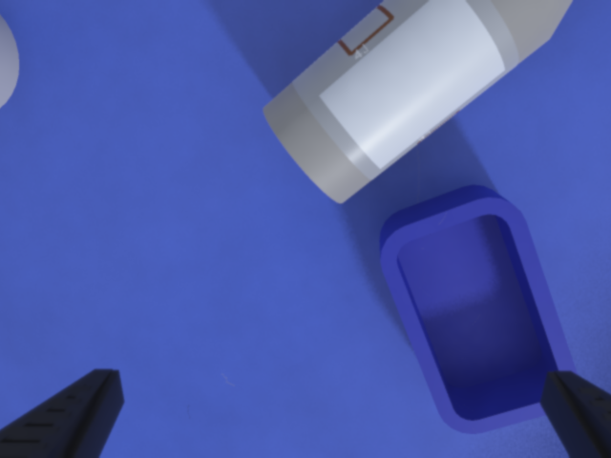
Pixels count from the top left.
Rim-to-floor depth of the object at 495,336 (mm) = 26 millimeters
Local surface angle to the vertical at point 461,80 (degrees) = 52°
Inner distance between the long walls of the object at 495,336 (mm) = 45 millimeters
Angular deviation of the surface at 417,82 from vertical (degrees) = 76°
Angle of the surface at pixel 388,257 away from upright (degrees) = 90°
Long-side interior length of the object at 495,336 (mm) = 83 millimeters
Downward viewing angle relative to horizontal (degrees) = 75°
